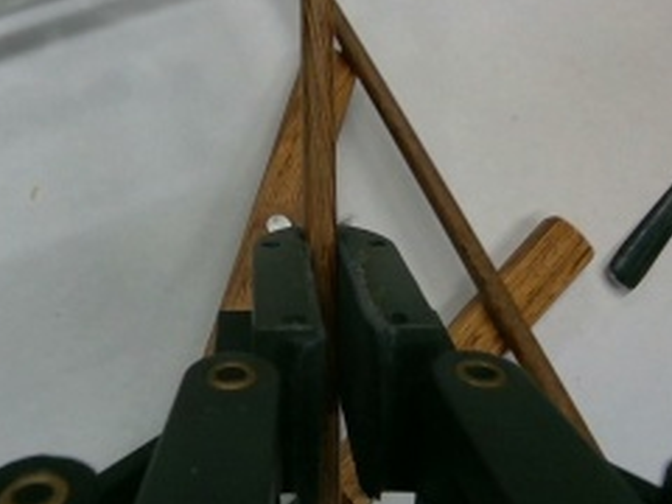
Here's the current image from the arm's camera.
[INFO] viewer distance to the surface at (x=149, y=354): 143 mm.
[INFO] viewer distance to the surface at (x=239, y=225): 159 mm.
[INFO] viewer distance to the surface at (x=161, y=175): 157 mm.
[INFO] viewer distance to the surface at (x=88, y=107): 157 mm.
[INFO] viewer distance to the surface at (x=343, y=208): 168 mm.
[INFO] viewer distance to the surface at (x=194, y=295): 150 mm.
